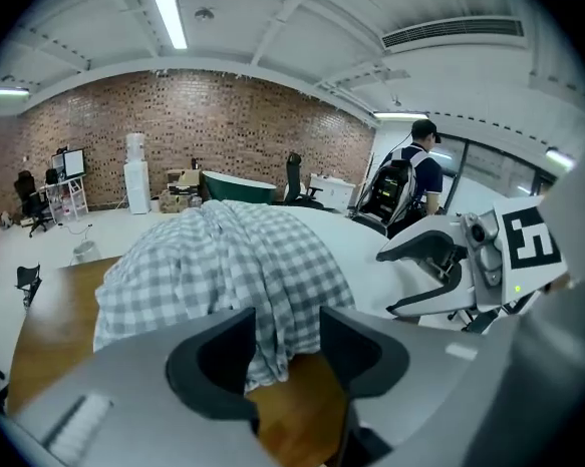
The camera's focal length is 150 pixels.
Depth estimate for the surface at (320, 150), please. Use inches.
134.9 in

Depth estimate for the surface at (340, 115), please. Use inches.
126.8 in

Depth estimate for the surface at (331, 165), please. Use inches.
147.9 in

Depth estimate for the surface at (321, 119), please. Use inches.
120.6 in

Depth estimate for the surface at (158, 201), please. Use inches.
79.8 in

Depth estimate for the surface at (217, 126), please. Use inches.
87.5 in

